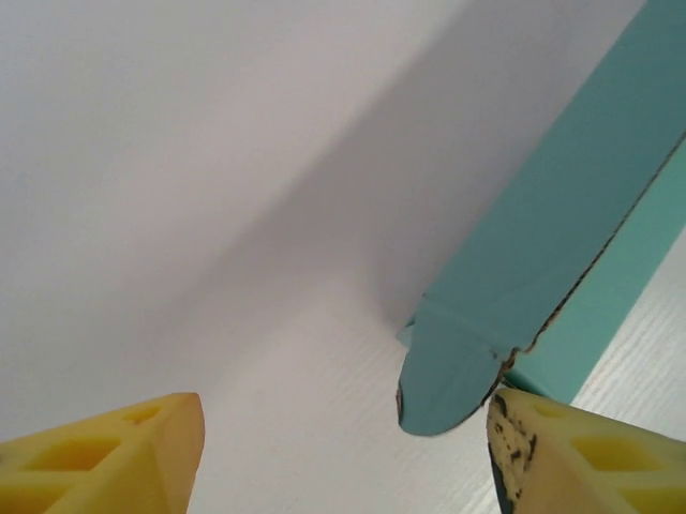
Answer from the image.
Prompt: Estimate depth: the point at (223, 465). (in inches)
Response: 8.9 in

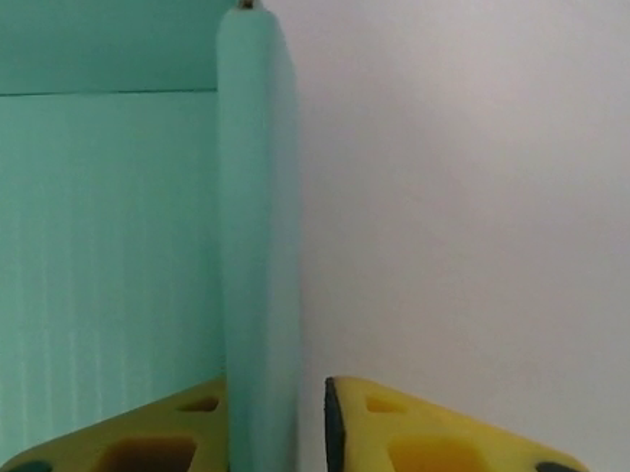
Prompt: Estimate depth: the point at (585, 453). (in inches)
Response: 4.3 in

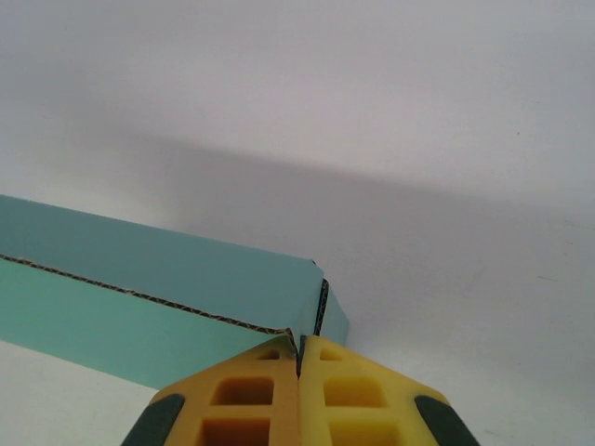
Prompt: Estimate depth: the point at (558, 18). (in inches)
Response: 9.1 in

